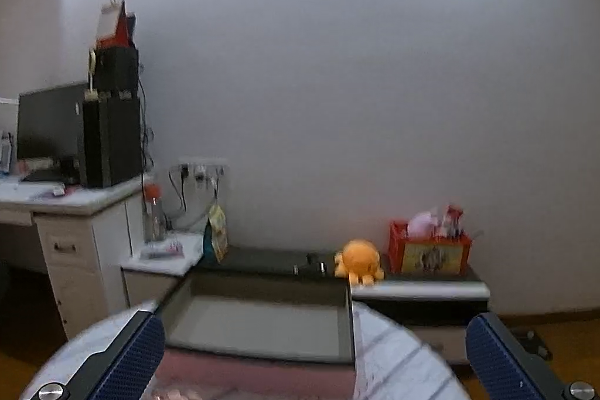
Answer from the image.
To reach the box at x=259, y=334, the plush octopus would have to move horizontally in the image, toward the left.
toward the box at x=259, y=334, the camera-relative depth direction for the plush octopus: closer
